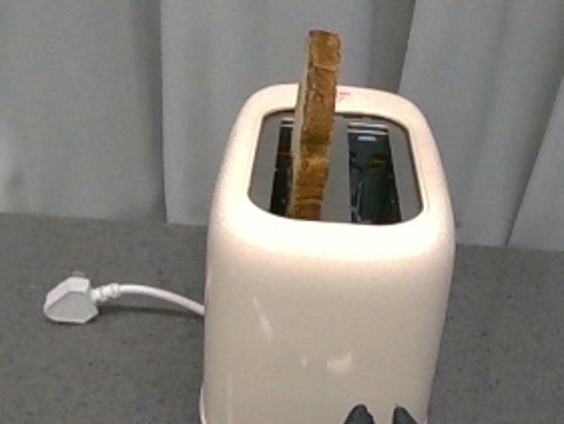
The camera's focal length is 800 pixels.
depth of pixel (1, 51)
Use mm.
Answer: approximately 666 millimeters
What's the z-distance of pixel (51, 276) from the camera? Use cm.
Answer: approximately 63.5 centimeters
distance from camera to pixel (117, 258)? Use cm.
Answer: approximately 66.3 centimeters
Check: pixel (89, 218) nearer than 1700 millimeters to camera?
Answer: yes
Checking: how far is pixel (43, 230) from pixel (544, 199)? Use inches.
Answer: approximately 16.9 inches
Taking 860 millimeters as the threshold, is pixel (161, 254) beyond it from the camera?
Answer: no
